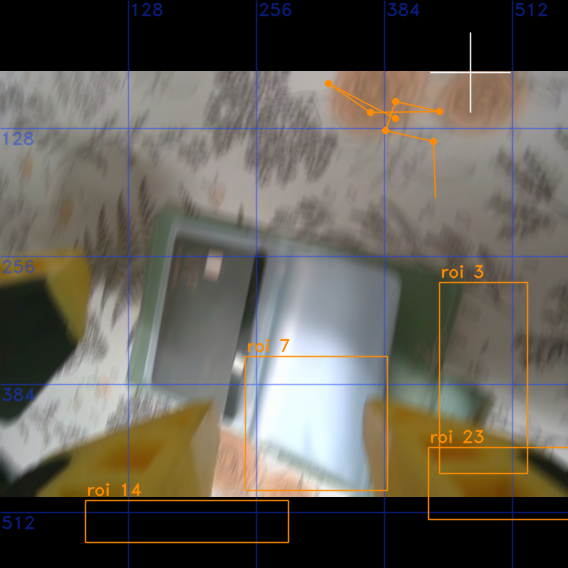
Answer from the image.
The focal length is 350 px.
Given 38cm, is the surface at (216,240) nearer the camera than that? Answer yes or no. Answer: Yes.
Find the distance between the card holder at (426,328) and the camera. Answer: 14.3cm.
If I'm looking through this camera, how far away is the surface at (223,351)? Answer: 17.4cm.
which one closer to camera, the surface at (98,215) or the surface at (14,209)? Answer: The surface at (98,215).
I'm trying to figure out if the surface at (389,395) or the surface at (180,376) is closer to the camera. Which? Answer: The surface at (389,395).
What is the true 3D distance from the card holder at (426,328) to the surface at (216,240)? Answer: 10.6cm.
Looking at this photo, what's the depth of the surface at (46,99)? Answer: 24.6cm.
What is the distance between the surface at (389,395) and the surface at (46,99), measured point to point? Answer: 29.7cm.
